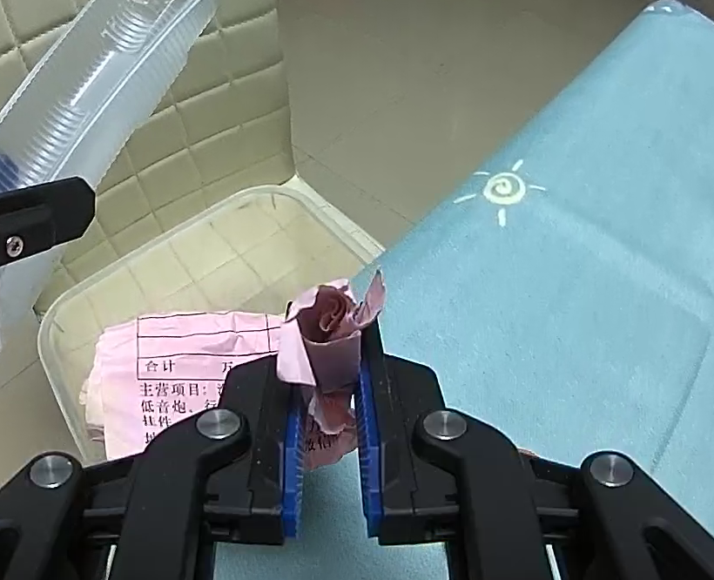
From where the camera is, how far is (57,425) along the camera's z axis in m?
0.965

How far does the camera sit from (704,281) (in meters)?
0.235

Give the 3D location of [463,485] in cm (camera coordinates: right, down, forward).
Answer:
(1.5, 2.8, 7.2)

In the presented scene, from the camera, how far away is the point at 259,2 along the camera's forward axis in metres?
0.472

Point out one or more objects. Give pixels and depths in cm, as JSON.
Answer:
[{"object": "blue tablecloth", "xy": [636, 299], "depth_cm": 23.3}, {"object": "white plastic bin", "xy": [235, 212], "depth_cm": 46.9}, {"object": "crumpled pink paper", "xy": [326, 333], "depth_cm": 10.4}]

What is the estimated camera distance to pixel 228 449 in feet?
0.252

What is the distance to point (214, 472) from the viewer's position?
0.075 metres

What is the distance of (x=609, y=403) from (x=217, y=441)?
0.602 feet

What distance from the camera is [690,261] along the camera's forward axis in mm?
242

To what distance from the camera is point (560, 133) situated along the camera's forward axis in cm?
29.7

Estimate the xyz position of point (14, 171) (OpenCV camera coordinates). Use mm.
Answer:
(-121, -37, 159)

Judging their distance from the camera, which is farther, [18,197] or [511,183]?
[511,183]

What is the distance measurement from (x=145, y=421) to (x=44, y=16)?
40.9cm

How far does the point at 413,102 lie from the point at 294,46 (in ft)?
1.641

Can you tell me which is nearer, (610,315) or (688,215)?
(610,315)

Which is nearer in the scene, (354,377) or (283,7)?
(354,377)

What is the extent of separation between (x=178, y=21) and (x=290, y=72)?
5.135ft

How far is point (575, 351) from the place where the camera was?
0.221 meters
